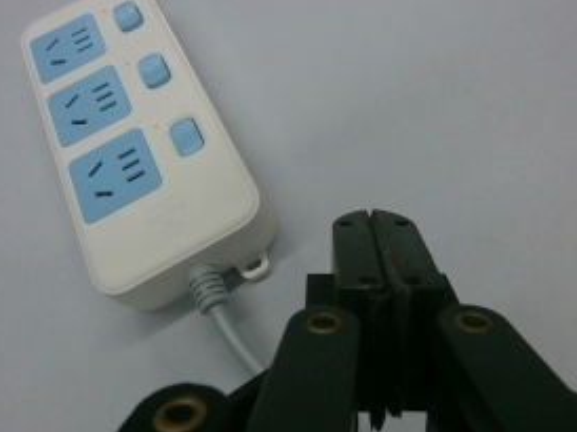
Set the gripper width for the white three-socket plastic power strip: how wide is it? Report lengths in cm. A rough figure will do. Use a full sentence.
Edge to edge, the white three-socket plastic power strip spans 7cm.

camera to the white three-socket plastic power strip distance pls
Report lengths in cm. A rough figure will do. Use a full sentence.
The white three-socket plastic power strip appears at a camera distance of 19cm.

